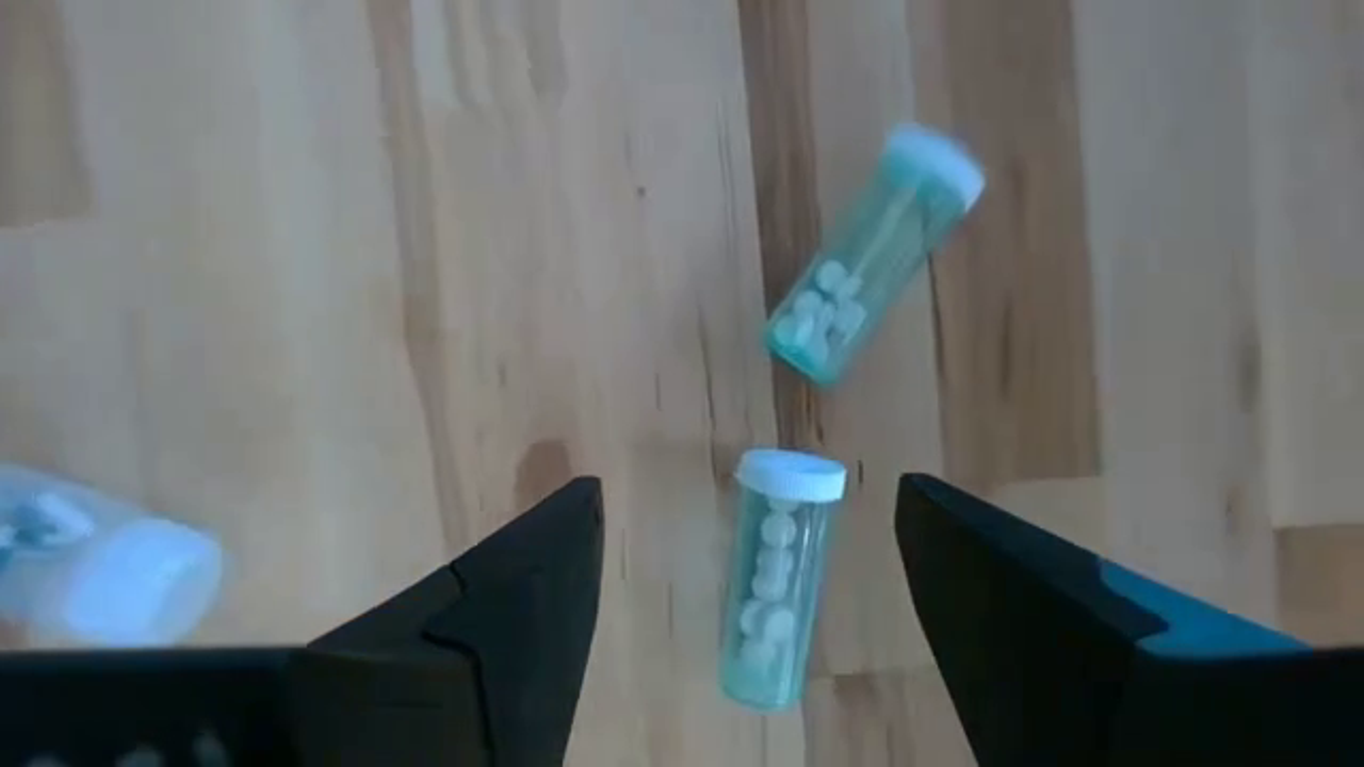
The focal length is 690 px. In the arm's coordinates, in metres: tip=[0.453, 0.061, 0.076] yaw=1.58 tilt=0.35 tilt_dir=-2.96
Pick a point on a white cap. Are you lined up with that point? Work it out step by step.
White cap: pixel (789, 476)
Where the gripper would land: (752, 450)
Offset right in the image ≈ 0.009 m
Offset up in the image ≈ -0.005 m
Image right, in the arm's axes = (cos(yaw), sin(yaw)) = (cos(1.58), sin(1.58)) = (-0.009, 1.000)
Image up, in the arm's axes = (-sin(yaw), cos(yaw)) = (-1.000, -0.009)
Move = offset right × image right + offset up × image up = 0.009 × (-0.009, 1.000) + (-0.005) × (-1.000, -0.009) = (0.005, 0.009) m
Goal = tip + move = (0.453, 0.061) + (0.005, 0.009) = (0.458, 0.070) m
Distance to move = √(0.005² + 0.009²) = 0.010 m
Lined up (within 0.02 m)? 0.010 < 0.02, so yes
